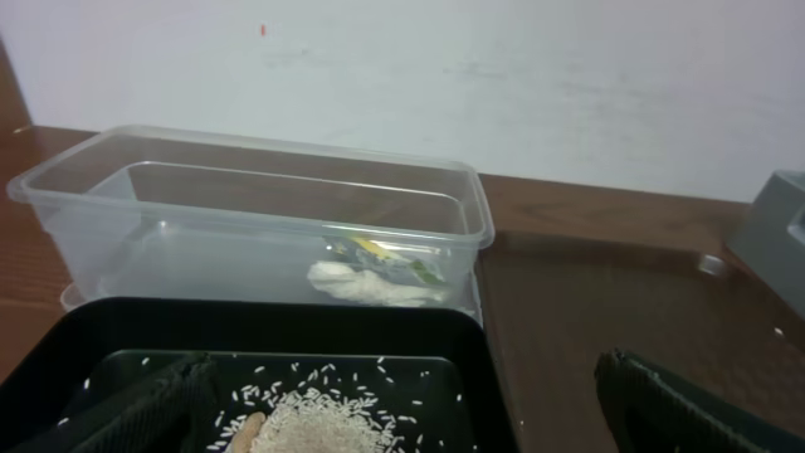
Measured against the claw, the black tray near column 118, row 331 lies left.
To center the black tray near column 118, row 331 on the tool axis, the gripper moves 19.6 centimeters to the left and 11.4 centimeters down.
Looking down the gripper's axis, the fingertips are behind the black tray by 14.6 centimeters.
